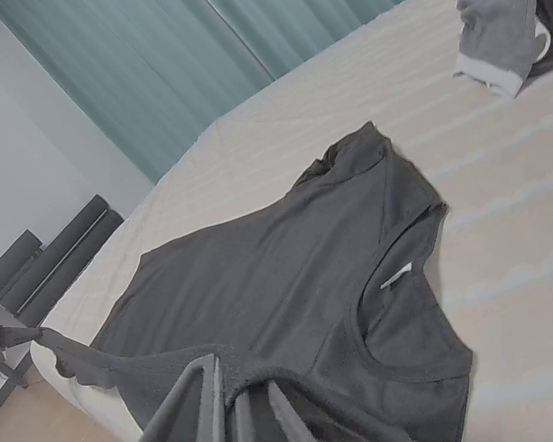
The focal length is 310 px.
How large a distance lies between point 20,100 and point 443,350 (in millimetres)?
3061

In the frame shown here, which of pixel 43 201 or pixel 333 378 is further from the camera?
pixel 43 201

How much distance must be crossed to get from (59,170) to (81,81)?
31.38 inches

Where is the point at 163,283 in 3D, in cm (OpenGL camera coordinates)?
(-20.3, -11.7, -54.6)

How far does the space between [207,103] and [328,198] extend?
176.7 centimetres

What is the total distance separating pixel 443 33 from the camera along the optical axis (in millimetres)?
571

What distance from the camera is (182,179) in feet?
3.63

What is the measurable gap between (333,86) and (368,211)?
0.54 m

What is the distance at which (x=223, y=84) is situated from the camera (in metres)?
1.80

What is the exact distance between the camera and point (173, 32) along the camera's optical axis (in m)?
1.63

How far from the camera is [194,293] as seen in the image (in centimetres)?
45.7

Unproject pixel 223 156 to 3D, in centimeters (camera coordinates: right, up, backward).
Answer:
(-16.2, 20.1, -96.0)

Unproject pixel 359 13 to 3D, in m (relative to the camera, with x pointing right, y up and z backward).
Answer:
(0.411, 0.930, -1.268)

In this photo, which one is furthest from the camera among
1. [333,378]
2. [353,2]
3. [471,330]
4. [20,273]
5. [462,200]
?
[20,273]

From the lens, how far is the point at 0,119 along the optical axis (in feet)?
6.29

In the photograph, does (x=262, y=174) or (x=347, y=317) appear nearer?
(x=347, y=317)

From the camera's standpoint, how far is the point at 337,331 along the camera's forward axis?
26.3cm

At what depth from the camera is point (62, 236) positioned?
2145mm

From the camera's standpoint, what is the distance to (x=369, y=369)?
8.75 inches

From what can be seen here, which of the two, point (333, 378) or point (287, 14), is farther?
point (287, 14)

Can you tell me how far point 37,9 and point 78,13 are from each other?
496mm

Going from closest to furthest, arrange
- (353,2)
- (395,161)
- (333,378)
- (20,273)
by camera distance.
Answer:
(333,378), (395,161), (353,2), (20,273)

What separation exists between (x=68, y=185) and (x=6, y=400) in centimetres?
187.5
